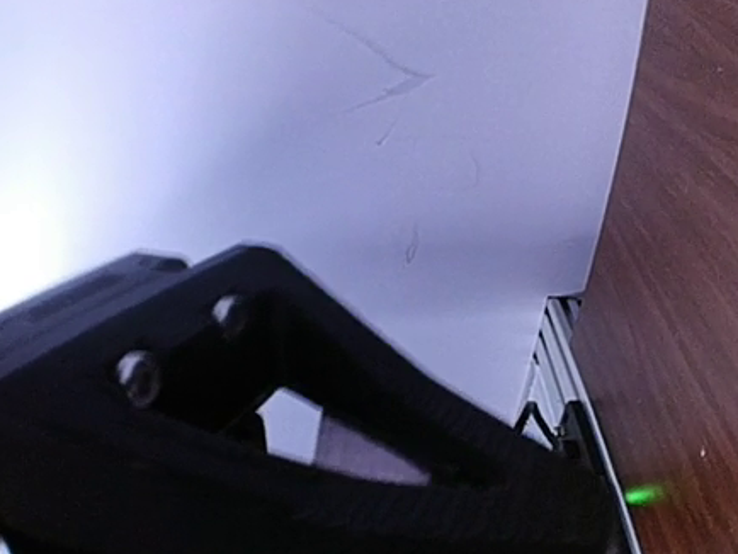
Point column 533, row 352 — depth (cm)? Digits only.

59.7

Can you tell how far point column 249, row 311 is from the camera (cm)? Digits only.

9.1

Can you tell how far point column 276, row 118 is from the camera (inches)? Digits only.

17.4

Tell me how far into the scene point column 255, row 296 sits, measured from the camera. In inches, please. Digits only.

3.6

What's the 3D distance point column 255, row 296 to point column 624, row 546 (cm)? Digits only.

35.6

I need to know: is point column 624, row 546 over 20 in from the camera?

No.

